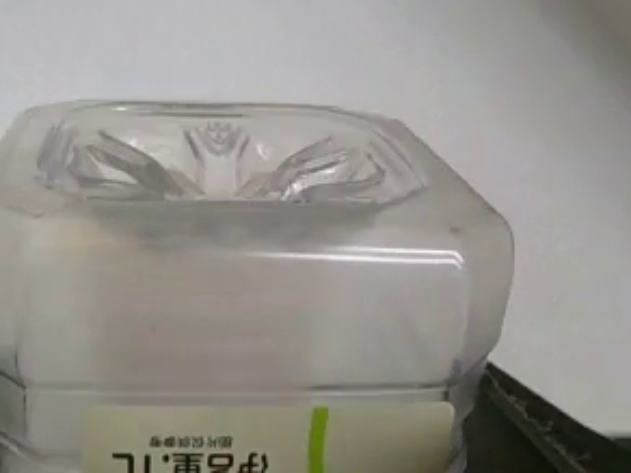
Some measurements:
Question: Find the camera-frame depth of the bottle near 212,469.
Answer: 11.4 cm from the camera.

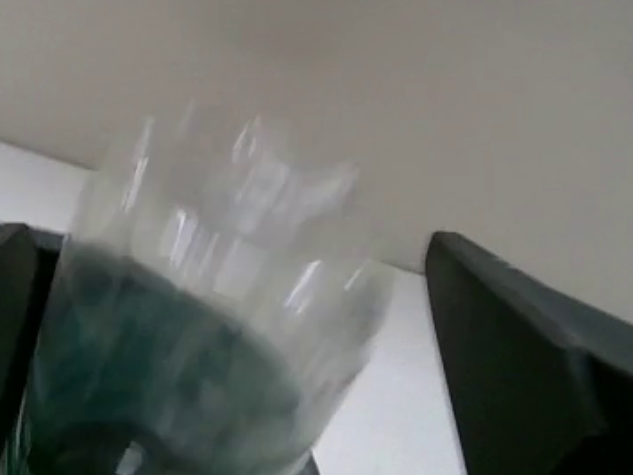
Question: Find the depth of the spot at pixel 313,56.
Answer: 48.7 cm from the camera.

